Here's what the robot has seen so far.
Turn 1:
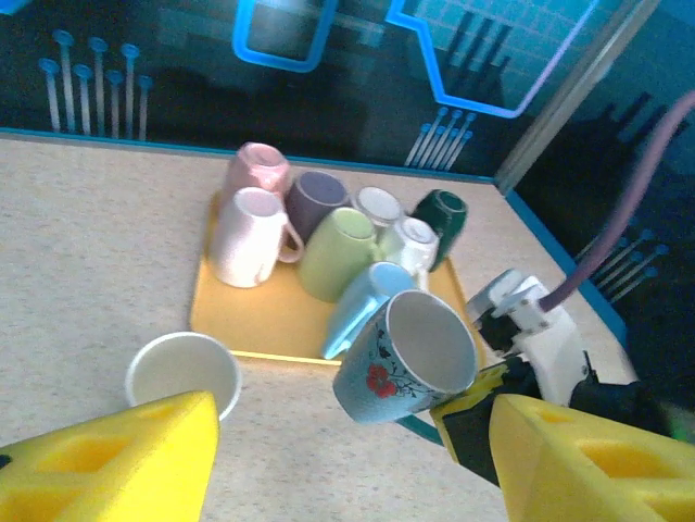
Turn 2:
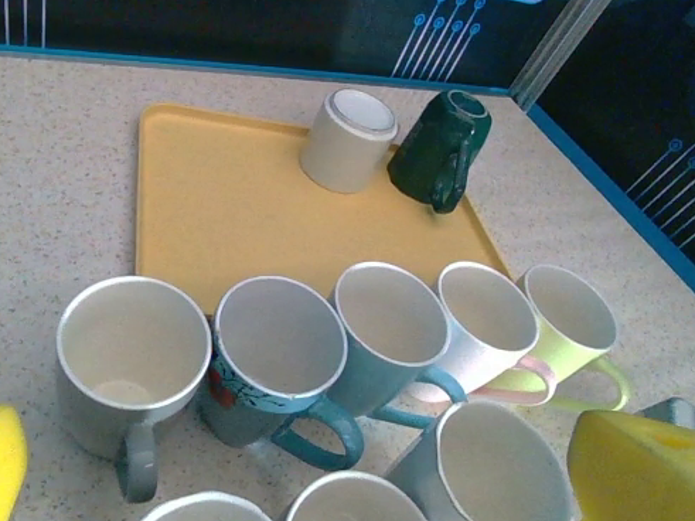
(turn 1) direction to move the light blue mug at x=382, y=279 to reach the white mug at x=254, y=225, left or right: left
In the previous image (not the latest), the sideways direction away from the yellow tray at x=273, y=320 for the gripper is right.
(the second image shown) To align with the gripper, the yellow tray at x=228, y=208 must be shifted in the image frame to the right.
